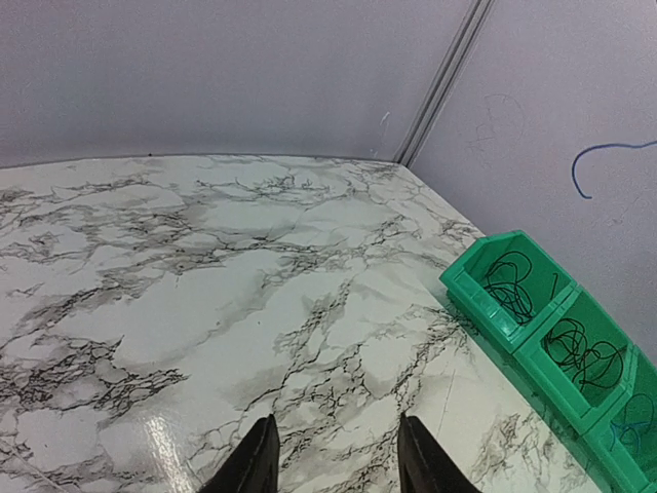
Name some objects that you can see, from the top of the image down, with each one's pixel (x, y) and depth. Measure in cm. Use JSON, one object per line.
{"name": "green plastic bin", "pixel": [547, 283], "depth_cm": 42.6}
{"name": "black cable", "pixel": [510, 295], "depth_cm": 45.0}
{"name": "black cable", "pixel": [567, 344], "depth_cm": 39.7}
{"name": "green plastic bin", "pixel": [582, 399], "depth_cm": 27.0}

